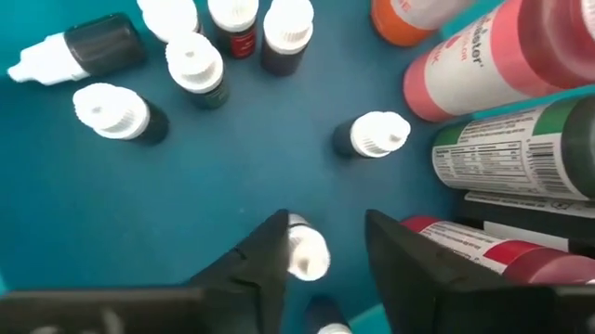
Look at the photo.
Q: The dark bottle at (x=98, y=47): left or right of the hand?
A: Left
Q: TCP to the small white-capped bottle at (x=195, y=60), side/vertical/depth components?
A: 4.5 centimeters to the left / 5.4 centimeters up / 1.3 centimeters forward
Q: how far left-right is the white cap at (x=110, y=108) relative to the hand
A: 7.1 centimeters to the left
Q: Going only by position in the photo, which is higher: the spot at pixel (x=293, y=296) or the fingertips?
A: The fingertips
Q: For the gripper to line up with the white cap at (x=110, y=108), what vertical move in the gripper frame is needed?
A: 4.0 centimeters up
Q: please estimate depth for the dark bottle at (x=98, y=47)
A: 11.7 centimeters
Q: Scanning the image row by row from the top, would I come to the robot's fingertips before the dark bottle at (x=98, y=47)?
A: No
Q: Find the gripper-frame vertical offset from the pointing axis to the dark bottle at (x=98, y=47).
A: 5.9 centimeters up
